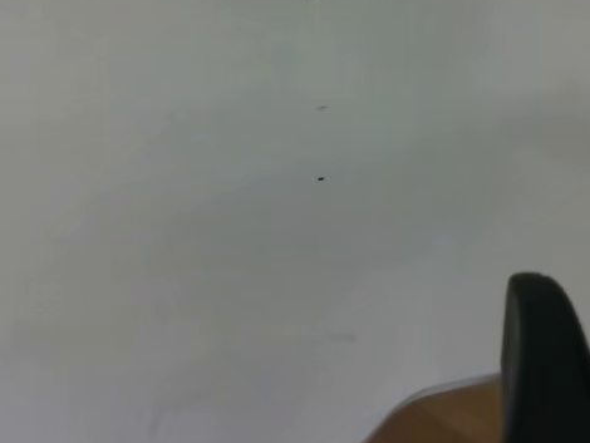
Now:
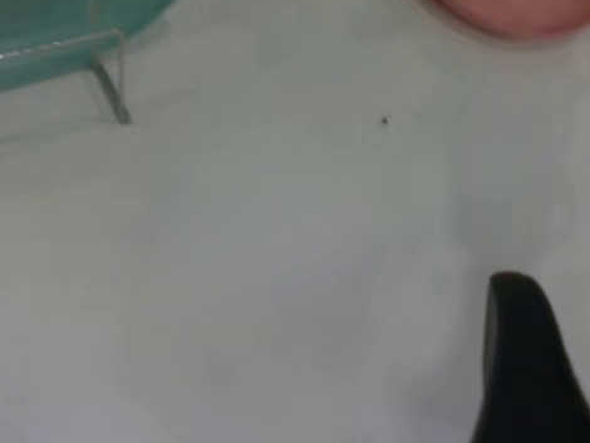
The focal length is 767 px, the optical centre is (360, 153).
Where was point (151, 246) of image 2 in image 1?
[440, 58]
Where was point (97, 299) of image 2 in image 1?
[397, 89]
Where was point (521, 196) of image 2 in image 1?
out of view
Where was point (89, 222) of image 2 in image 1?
[395, 37]
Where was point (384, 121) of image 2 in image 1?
out of view
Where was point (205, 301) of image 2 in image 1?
[481, 102]
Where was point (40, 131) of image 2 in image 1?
out of view
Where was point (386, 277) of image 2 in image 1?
out of view
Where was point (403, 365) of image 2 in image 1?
out of view
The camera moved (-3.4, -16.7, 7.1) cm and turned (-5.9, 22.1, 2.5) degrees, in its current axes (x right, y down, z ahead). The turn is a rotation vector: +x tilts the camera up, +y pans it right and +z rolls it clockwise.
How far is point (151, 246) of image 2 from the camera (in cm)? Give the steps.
In image 1: (440, 58)
Lens distortion: small
Corrected for the turn = (440, 58) rotated by (5.9, -22.1, -2.5) degrees = (130, -26)
Shift in y = -26 - 246 = -272 px
Pixels from centre = -26 - 153 = -179 px
Depth = (focal length · move down - pixels from centre · move ahead) / shift = (767 · (-16.7) - (-179) · 7.1) / (-272) = (-12808.9 - (-1270.9)) / (-272) = -11538 / (-272) = 42.4 cm
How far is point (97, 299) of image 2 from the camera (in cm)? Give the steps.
In image 1: (397, 89)
Lens distortion: small
Corrected for the turn = (397, 89) rotated by (5.9, -22.1, -2.5) degrees = (84, 6)
Shift in y = 6 - 299 = -293 px
Pixels from centre = 6 - 153 = -147 px
Depth = (focal length · move down - pixels from centre · move ahead) / shift = (767 · (-16.7) - (-147) · 7.1) / (-293) = (-12808.9 - (-1043.7)) / (-293) = -11765.2 / (-293) = 40.2 cm
